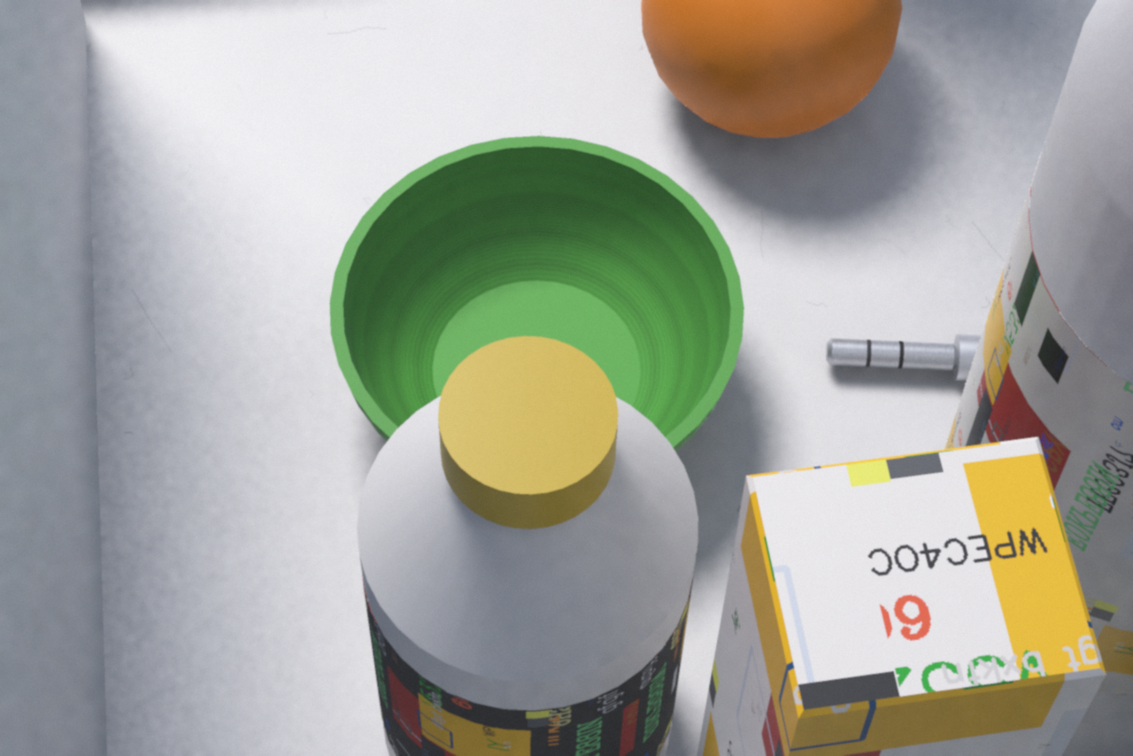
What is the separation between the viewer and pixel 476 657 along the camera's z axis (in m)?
0.418

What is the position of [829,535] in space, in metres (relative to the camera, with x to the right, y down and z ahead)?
(0.037, 0.022, 0.340)

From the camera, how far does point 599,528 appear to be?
16.17 inches

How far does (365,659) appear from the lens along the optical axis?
1.712 feet

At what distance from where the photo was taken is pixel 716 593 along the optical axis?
1.742 ft

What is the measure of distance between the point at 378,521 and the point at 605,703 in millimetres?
54

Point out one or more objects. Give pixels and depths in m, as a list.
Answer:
- bottle (527, 564): 0.409 m

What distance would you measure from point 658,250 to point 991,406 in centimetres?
13.6

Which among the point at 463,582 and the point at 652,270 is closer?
the point at 463,582

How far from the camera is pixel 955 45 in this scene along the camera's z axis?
1.991 feet

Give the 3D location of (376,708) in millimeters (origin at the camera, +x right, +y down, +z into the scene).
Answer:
(-41, 71, 516)

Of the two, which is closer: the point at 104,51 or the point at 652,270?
the point at 652,270

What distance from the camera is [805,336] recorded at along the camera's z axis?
564 mm

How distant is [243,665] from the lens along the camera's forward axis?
0.521 meters

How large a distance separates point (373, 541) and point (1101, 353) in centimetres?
13.2

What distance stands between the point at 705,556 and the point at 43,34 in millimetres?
185

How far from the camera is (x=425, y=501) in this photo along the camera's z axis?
1.364 feet

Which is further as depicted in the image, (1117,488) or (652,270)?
(652,270)
